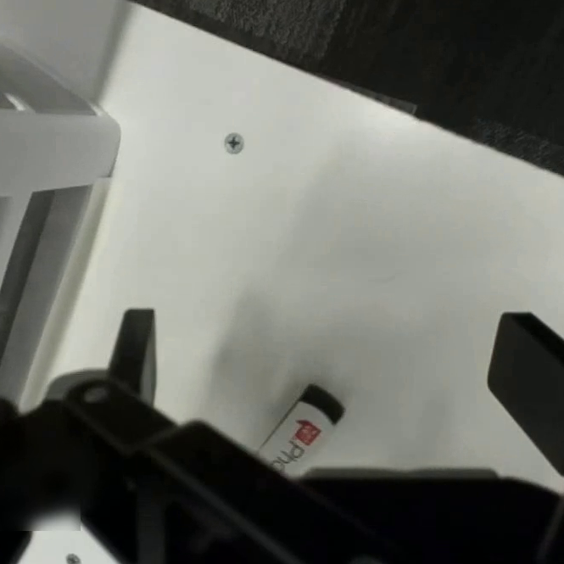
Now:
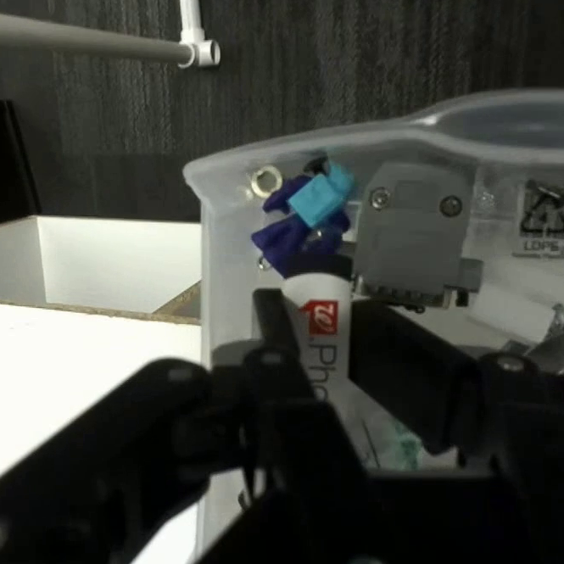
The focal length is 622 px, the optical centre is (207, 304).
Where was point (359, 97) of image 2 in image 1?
out of view
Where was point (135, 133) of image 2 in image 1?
out of view
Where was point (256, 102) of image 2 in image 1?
out of view
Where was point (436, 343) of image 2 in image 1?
on the gripper
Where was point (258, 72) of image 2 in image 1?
out of view
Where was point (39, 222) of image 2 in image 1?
out of view
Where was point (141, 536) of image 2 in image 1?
on the gripper
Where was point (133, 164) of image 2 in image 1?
out of view
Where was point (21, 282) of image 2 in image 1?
out of view
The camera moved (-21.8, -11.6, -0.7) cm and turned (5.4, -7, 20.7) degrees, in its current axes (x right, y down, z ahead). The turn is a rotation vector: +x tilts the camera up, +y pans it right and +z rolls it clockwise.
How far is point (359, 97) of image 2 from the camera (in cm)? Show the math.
Same point in image 1: out of view, so can't triangulate
Depth by eye ~ 101.2 cm
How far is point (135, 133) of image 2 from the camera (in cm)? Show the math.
Same point in image 1: out of view, so can't triangulate
Depth by eye ~ 117.6 cm
